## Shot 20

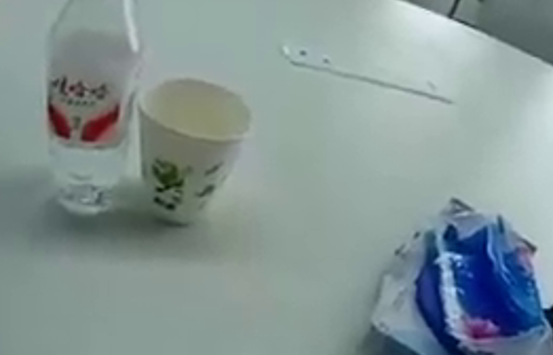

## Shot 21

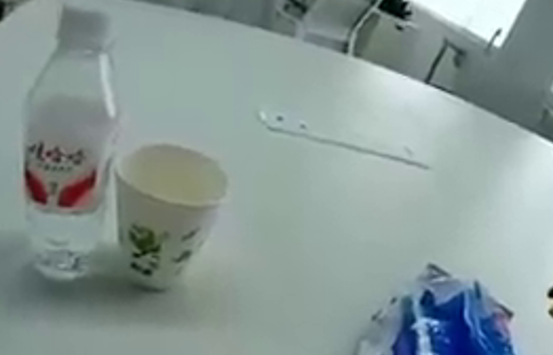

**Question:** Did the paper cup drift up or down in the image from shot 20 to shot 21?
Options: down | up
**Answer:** down

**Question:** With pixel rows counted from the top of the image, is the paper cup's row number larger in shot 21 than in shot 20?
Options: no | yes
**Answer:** yes

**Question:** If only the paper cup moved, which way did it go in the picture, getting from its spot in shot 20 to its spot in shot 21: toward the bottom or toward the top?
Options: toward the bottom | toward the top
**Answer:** toward the bottom

